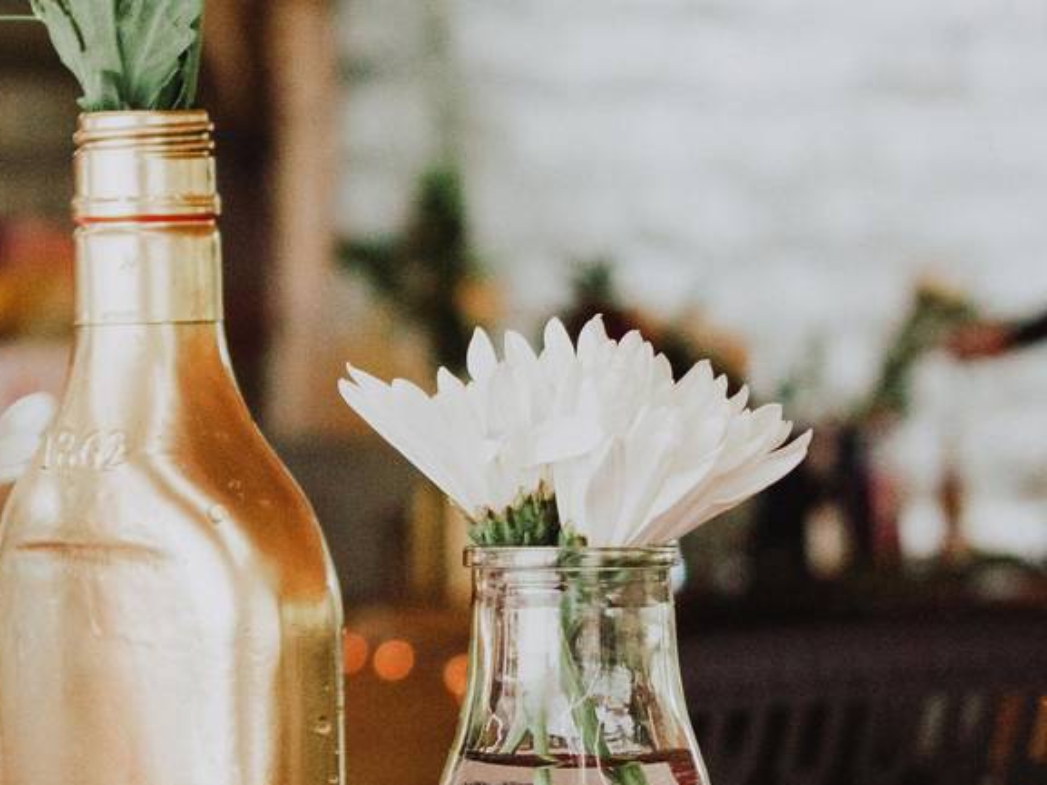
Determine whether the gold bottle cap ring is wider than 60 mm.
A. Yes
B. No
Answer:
B
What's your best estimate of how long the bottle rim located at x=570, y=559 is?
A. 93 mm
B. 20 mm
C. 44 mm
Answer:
C
